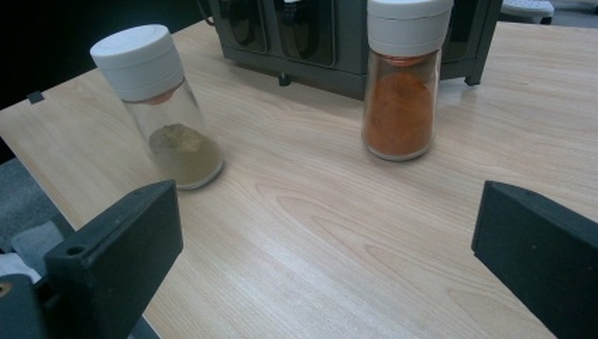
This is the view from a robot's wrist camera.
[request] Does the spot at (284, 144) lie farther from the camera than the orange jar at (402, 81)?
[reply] yes
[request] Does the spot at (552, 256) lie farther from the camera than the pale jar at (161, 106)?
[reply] no
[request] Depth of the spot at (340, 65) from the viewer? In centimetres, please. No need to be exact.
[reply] 35 centimetres
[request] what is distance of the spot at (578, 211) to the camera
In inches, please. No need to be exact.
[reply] 9 inches
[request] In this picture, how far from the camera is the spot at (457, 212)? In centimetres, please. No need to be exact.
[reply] 24 centimetres
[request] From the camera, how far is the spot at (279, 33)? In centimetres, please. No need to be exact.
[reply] 37 centimetres
